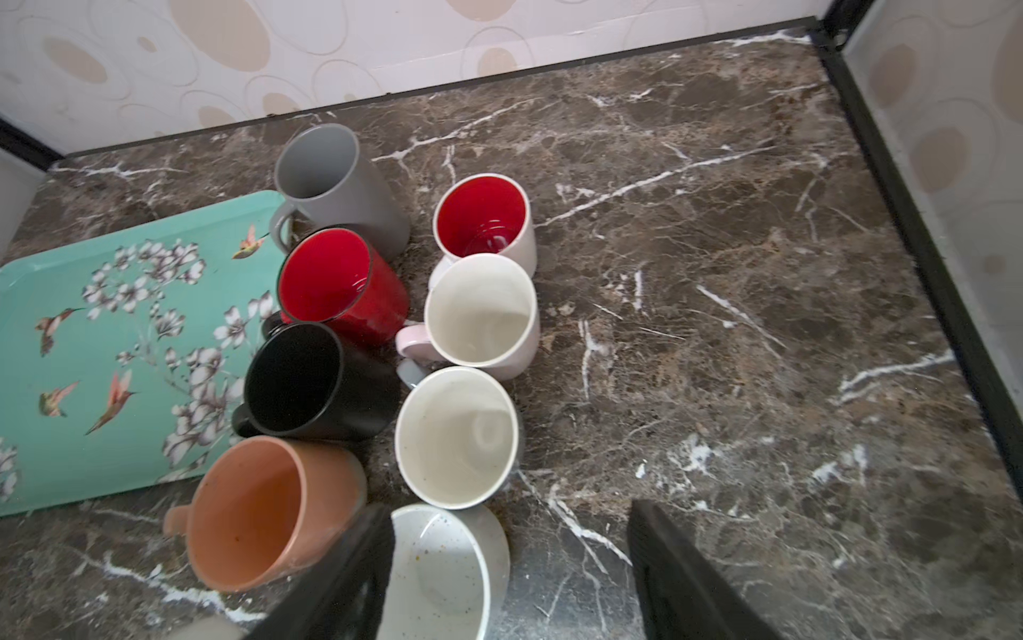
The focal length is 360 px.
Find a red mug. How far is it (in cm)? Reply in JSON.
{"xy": [339, 287], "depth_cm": 36.8}
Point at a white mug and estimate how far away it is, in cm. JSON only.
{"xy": [481, 305], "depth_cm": 30.8}
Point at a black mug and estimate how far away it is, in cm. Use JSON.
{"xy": [310, 365], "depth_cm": 32.2}
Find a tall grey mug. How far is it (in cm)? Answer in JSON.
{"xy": [346, 181], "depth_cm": 30.0}
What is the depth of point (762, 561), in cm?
26.1
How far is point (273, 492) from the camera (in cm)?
30.2
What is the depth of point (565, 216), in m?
0.39
